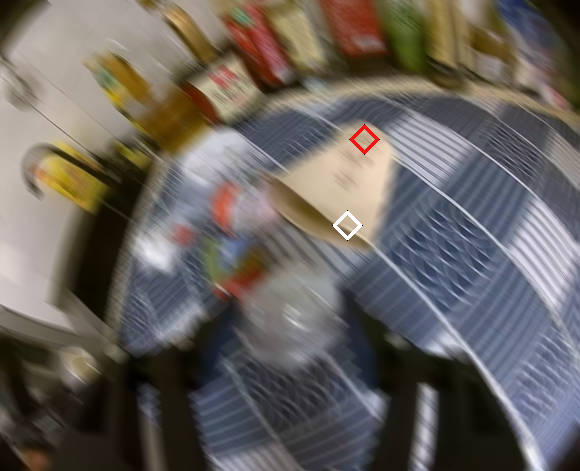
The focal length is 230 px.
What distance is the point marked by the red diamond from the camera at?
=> 13.4 centimetres.
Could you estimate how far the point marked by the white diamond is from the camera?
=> It's 13.3 centimetres away.
